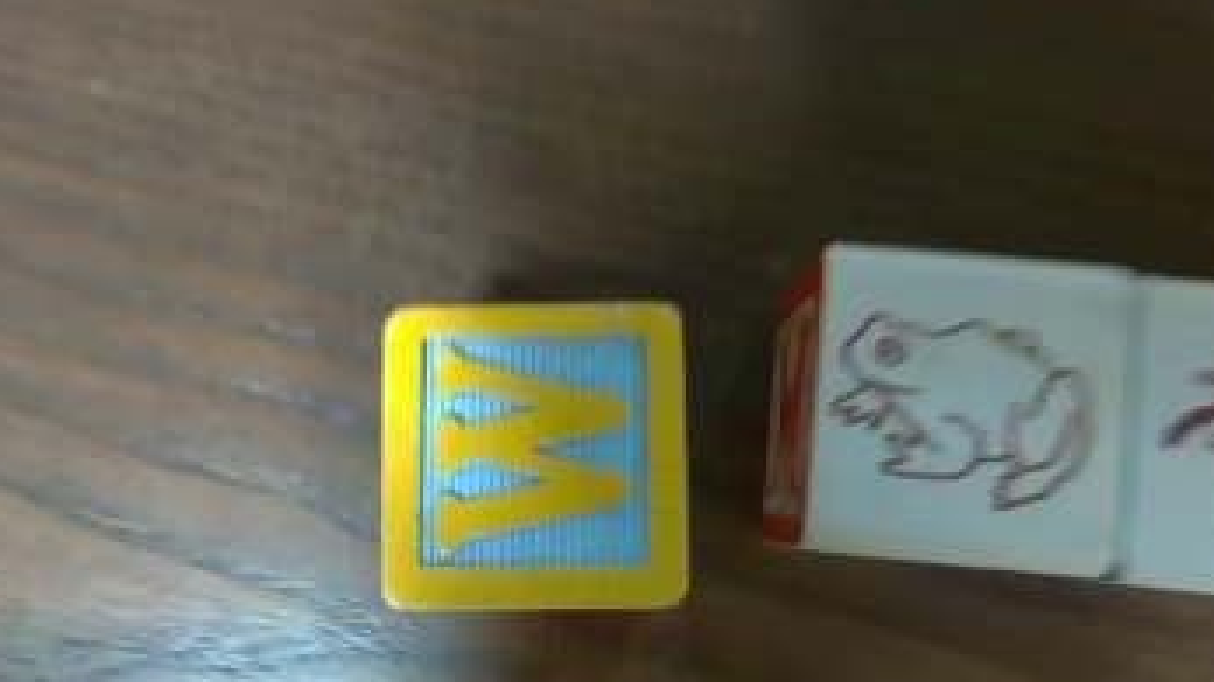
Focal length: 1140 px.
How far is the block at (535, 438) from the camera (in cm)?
11.4
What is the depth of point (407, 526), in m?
0.113
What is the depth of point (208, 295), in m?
0.145
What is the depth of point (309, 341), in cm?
14.4
